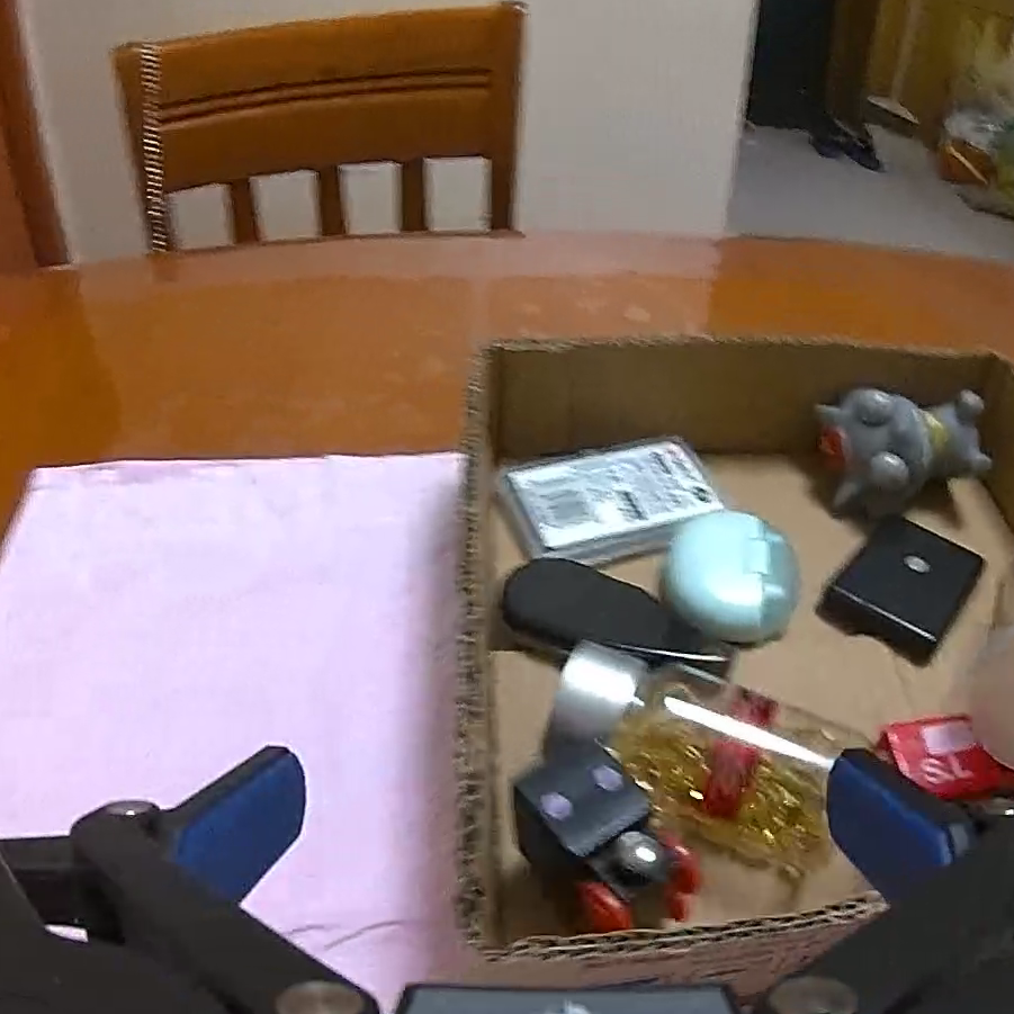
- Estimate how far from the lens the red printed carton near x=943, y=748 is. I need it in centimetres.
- The depth is 24.3 centimetres.
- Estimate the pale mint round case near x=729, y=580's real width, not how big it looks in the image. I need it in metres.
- It's about 0.052 metres across.
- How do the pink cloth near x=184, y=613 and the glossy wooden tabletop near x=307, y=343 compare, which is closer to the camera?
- The pink cloth is in front.
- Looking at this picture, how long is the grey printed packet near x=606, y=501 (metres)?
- That's around 0.087 metres.
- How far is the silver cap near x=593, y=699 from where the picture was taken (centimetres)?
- That's 23.7 centimetres.
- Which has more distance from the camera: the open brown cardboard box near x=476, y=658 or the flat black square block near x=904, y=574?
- My answer is the flat black square block.
